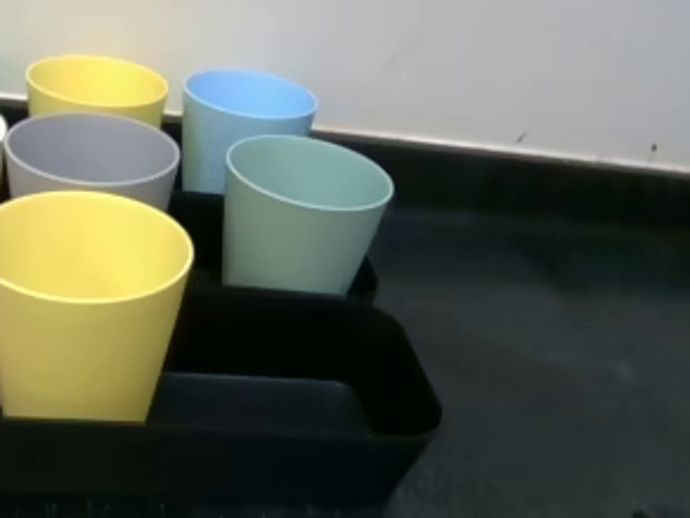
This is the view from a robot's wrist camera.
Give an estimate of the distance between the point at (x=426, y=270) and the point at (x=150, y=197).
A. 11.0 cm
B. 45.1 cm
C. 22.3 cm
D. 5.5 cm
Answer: C
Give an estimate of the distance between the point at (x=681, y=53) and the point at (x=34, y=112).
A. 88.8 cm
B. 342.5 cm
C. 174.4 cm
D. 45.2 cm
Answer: D
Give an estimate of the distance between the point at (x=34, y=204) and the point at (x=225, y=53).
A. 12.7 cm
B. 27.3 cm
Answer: B
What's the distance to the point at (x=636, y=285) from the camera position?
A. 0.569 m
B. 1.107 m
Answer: A
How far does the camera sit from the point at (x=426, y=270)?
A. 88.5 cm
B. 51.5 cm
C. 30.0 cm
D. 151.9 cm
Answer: B
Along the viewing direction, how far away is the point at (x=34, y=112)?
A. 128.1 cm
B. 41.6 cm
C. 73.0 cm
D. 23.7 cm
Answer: B
